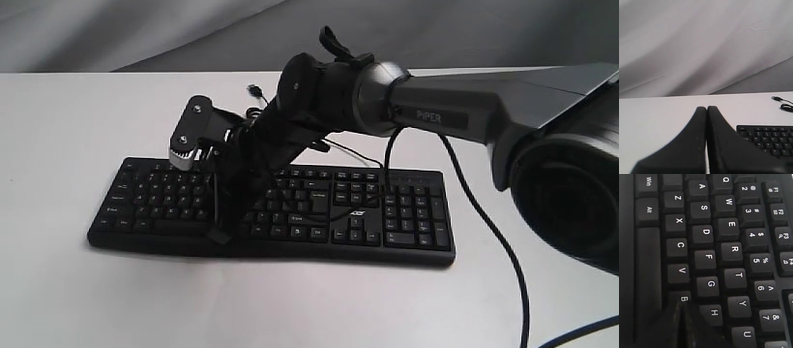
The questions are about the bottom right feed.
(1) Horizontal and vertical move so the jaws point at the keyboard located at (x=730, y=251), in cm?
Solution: Right 3.5 cm, up 3.3 cm
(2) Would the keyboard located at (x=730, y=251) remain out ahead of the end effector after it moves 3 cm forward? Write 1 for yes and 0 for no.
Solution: 1
